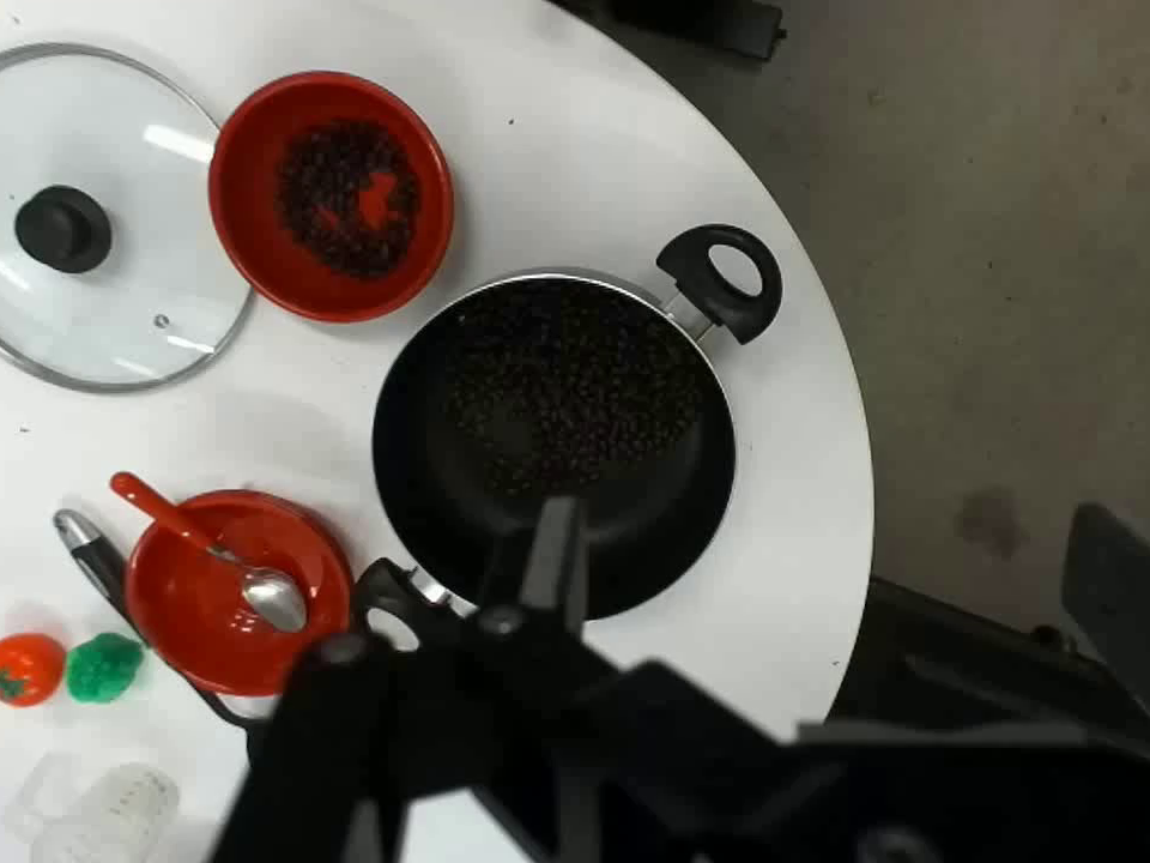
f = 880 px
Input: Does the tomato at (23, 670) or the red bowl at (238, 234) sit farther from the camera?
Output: The tomato is further away.
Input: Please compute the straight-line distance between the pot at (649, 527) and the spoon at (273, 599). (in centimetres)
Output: Estimated: 29.8 cm.
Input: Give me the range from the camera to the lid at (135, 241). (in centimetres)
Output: Maybe 63.6 cm.
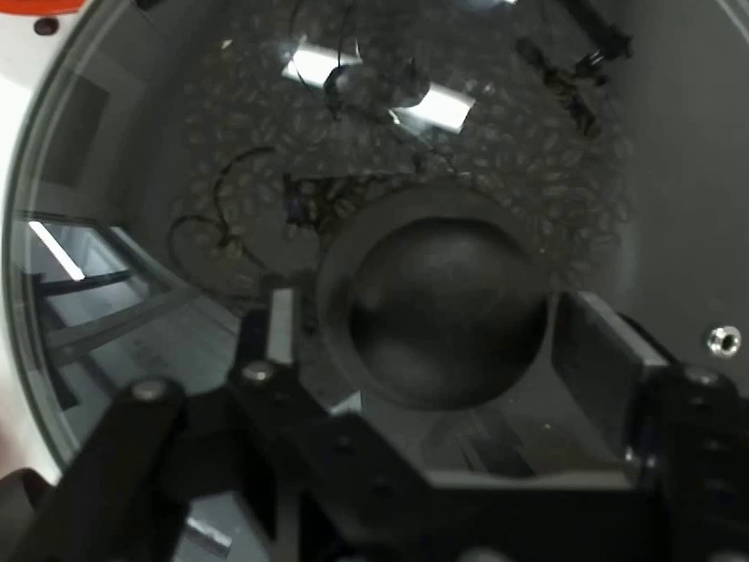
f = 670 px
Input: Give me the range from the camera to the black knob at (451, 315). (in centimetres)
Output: Maybe 15.8 cm.
